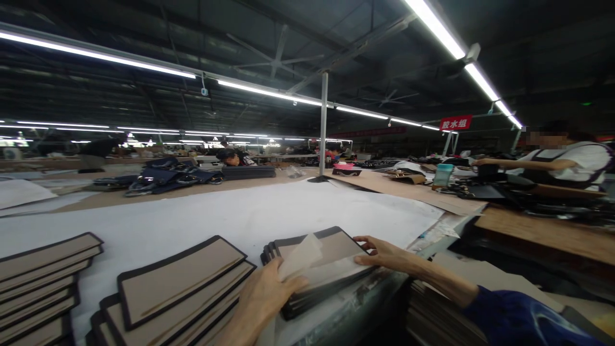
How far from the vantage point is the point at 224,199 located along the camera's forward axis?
78.9cm

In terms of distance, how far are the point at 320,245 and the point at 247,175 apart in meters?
1.26

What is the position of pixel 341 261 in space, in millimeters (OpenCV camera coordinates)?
(73, 233, 303)

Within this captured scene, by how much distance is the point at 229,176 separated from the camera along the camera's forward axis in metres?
1.32

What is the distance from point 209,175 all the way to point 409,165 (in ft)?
6.90

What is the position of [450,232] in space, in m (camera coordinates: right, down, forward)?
(0.457, 0.237, 0.469)

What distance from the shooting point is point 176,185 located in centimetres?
98.6

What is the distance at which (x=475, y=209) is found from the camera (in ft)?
2.10

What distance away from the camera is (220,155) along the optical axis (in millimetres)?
1705

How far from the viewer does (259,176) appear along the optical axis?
1.39m

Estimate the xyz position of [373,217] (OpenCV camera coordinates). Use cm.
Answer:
(25.0, 20.9, 55.1)

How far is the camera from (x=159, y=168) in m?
1.12

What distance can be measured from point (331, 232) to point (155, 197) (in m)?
0.98

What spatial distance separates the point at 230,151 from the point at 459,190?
6.678 ft

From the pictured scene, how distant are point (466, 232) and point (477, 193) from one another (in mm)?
336

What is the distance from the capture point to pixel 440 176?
91.0cm

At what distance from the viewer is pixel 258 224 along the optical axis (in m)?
0.52

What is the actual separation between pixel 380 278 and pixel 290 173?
3.972 ft
